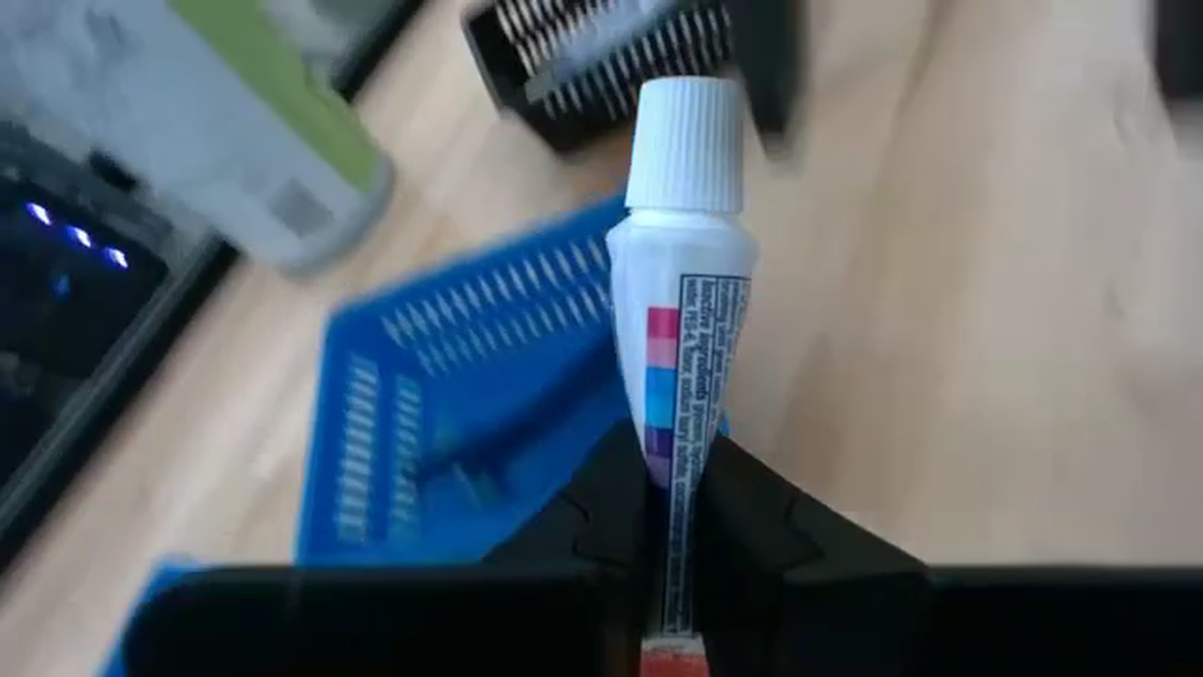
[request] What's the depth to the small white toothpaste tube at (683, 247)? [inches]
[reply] Around 3.3 inches.
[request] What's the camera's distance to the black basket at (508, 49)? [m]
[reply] Around 0.367 metres.
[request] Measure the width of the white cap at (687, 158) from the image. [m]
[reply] Around 0.015 metres.
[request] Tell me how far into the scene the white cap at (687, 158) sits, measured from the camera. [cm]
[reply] Around 8.4 centimetres.
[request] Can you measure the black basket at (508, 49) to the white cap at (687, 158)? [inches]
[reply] Around 13.0 inches.
